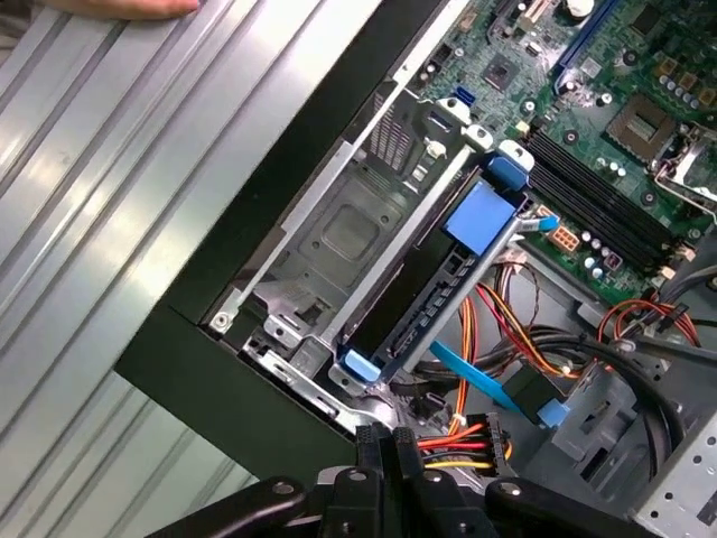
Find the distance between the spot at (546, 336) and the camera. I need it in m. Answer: Around 0.299 meters.
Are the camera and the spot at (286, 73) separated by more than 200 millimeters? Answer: Yes.
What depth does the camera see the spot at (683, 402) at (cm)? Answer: Around 25.2 centimeters.
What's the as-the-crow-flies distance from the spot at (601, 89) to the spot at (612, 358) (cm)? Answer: Around 20.2 centimeters.
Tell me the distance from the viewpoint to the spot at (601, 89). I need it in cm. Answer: Around 33.3 centimeters.
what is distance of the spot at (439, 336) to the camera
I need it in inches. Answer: Around 13.6 inches.
